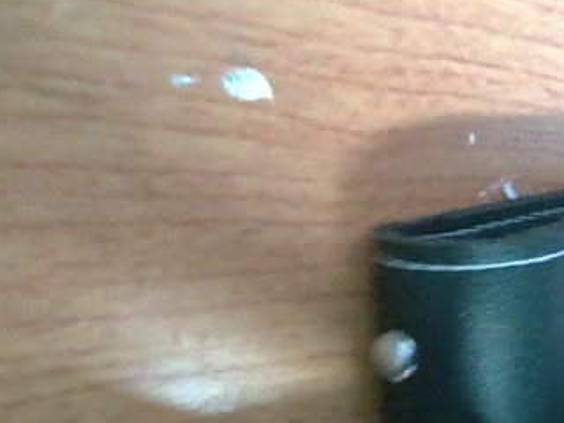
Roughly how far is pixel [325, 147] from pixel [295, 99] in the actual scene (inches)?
Around 0.3 in

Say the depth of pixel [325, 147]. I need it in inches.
Around 3.6 in

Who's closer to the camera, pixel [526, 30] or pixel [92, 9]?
Pixel [92, 9]

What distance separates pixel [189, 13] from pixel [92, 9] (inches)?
Around 0.4 in

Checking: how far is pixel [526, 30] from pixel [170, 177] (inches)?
Around 2.4 in

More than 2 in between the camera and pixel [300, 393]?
Yes

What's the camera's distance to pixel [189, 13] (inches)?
Around 3.2 in

